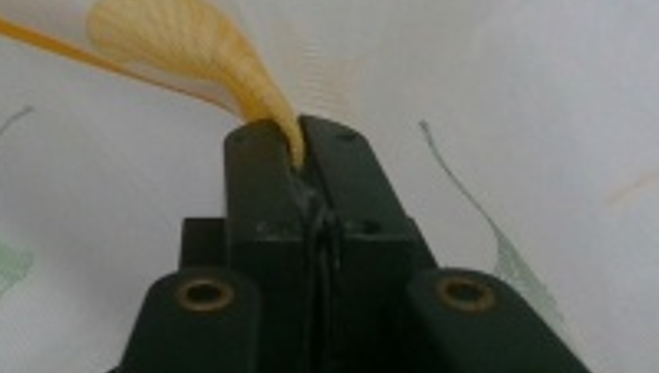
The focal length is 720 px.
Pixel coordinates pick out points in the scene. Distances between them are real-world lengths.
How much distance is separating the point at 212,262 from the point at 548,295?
0.429ft

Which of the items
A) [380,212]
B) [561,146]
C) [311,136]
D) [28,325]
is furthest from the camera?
[561,146]

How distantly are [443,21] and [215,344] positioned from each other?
187mm

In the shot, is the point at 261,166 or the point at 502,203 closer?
the point at 261,166

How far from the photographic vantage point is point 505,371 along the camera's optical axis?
0.068 meters

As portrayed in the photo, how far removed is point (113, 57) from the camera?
0.169 meters

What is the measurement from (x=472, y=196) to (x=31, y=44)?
12.8 cm

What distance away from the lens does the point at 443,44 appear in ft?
0.761

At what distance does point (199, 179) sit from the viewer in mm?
188

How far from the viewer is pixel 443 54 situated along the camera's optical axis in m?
0.230

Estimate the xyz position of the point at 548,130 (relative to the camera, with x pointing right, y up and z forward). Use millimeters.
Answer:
(64, 17, 222)

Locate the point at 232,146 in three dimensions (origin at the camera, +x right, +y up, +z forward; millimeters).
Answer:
(-16, 7, 118)

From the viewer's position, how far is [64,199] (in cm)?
18.7

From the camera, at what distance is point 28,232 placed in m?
0.186

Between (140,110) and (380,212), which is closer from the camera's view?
(380,212)

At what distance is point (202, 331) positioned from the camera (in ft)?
0.228

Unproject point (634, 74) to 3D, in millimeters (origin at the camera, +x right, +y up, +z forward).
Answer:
(93, 35, 233)

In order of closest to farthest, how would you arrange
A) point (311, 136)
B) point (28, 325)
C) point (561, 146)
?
point (311, 136) < point (28, 325) < point (561, 146)

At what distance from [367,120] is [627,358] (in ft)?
0.301

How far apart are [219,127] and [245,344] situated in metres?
0.129

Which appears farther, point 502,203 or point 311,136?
point 502,203

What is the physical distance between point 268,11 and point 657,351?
14.4 cm

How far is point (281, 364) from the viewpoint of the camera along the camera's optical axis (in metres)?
0.085
